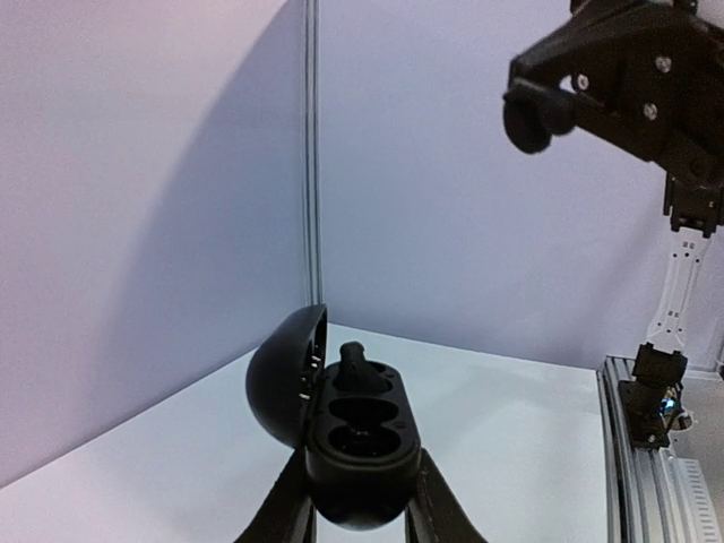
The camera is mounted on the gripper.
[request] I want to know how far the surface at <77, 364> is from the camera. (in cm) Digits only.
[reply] 45.5
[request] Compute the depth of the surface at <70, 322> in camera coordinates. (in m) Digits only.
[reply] 0.445
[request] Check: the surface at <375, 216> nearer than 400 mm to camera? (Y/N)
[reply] N
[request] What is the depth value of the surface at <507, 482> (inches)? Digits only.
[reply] 16.6
